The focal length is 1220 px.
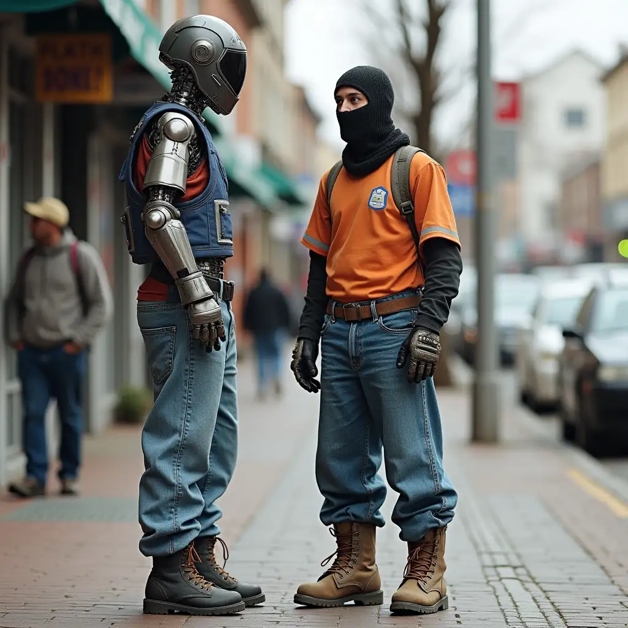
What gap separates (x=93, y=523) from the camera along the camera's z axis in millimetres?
6938

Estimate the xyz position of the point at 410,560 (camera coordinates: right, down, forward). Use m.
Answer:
(0.37, 0.96, 4.74)

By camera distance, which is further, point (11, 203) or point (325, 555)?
point (11, 203)

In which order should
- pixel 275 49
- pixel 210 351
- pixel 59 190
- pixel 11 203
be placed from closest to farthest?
pixel 210 351 < pixel 11 203 < pixel 59 190 < pixel 275 49

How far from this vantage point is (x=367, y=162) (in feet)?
15.6

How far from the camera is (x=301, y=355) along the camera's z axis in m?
4.96

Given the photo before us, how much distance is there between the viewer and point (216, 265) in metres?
4.62

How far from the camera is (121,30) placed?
25.2ft

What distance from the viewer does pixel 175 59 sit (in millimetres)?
4605

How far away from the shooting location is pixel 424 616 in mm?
4613

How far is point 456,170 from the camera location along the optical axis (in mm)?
16875

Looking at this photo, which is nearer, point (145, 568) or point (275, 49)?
point (145, 568)

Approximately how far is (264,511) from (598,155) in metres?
62.5

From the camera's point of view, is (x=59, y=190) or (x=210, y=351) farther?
(x=59, y=190)

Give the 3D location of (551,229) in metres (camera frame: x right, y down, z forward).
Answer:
(15.24, -5.46, 78.56)

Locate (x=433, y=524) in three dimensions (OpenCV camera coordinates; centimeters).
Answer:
(46, 80, 464)

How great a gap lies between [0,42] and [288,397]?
986cm

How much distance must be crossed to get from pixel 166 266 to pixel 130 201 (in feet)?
1.17

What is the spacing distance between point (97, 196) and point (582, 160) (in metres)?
64.2

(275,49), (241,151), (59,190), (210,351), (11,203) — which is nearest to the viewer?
(210,351)

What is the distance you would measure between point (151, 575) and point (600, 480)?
17.3 feet

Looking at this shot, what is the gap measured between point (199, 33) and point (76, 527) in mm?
3281

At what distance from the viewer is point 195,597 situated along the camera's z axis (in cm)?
453
